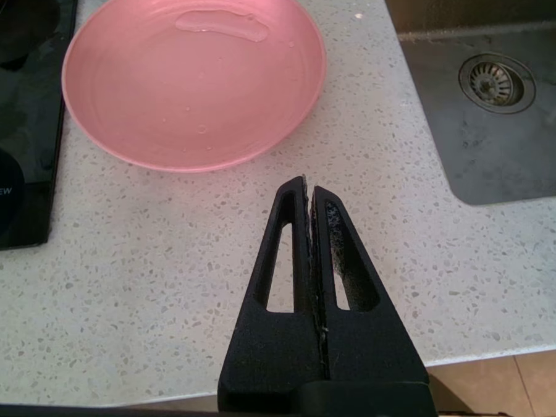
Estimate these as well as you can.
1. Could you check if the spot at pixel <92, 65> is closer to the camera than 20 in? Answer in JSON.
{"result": true}
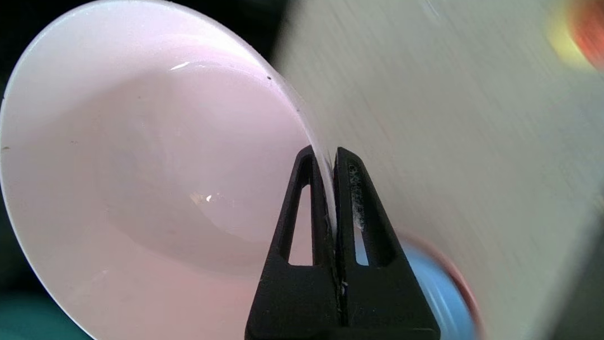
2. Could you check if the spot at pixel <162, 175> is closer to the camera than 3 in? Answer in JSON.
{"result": false}
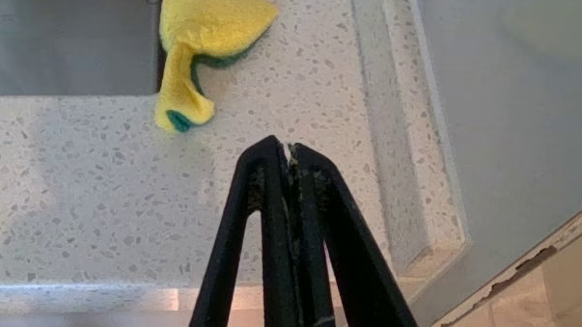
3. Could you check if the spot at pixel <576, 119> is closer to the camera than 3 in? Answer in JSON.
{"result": false}
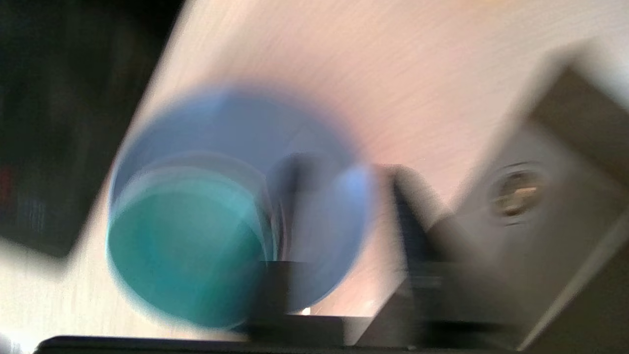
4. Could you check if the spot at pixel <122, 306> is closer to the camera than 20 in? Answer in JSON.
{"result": true}
